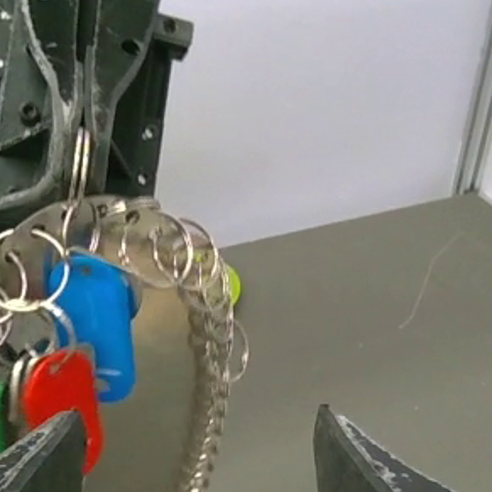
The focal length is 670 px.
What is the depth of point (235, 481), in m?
0.602
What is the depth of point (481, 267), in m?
0.848
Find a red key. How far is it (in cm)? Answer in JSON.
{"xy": [60, 384], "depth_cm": 17.6}
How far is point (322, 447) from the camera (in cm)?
14.2
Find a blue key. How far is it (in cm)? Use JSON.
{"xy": [98, 300], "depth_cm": 17.0}
